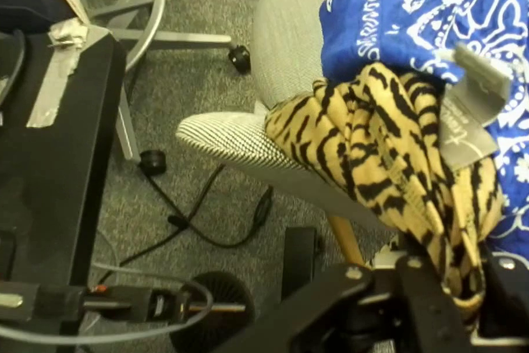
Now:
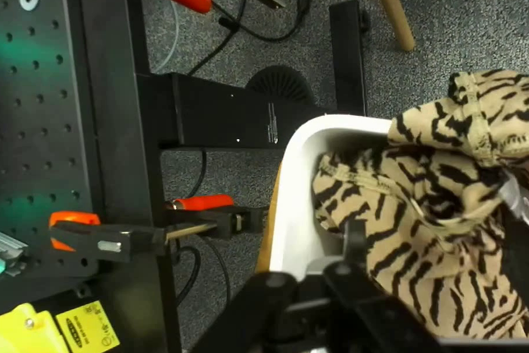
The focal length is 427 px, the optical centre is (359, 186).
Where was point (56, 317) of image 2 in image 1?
out of view
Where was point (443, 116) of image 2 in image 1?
moved
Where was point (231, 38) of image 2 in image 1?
[177, 235]
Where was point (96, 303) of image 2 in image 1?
out of view
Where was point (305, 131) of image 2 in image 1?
out of view
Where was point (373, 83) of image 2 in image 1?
hidden
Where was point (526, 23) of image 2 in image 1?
hidden
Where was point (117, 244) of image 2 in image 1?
out of view
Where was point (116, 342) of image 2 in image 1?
out of view
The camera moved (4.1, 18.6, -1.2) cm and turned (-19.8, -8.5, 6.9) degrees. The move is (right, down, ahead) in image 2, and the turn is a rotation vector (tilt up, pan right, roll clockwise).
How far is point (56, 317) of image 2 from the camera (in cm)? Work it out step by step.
Same point in image 1: out of view, so can't triangulate
Estimated depth ≈ 30.1 cm
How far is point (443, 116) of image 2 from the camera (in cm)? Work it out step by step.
Same point in image 1: it moved, so can't triangulate
Estimated depth ≈ 18.1 cm
